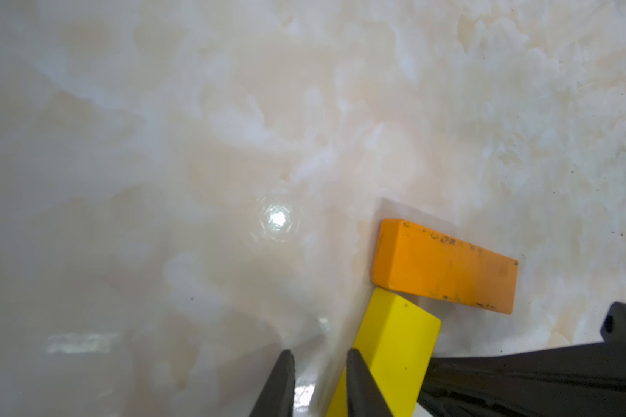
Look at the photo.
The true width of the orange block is 3 centimeters.
